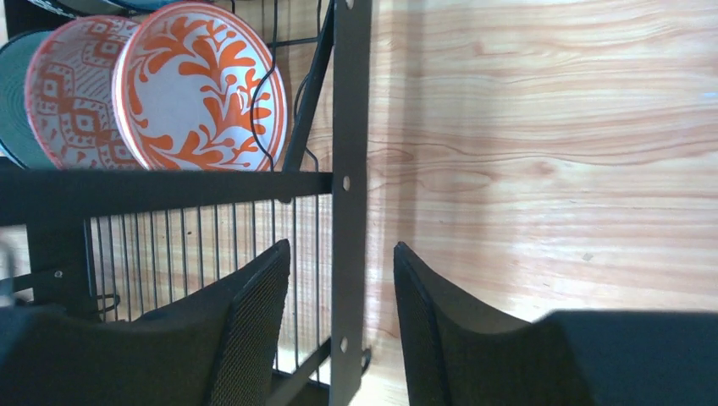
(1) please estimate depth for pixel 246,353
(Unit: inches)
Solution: Roughly 3.2 in.
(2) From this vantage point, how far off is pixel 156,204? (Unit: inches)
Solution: That's 4.0 in.
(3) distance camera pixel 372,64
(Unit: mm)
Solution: Pixel 372,64 sits about 248 mm away.
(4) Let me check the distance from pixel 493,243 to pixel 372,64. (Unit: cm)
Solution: Just about 14.3 cm.
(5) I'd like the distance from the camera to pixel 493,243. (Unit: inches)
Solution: Roughly 9.1 in from the viewpoint.
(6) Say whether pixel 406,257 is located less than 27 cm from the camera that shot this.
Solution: yes
